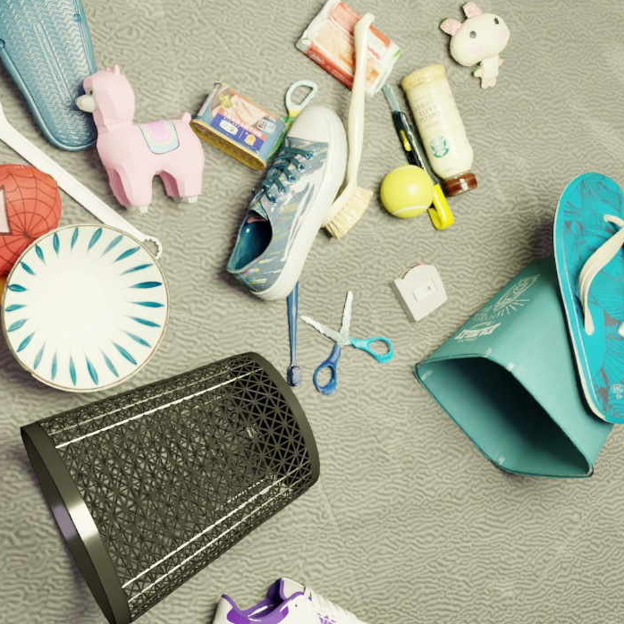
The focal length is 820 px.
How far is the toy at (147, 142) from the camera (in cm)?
89.9
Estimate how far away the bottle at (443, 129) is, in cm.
103.5
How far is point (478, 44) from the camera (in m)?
1.043
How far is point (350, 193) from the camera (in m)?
0.951
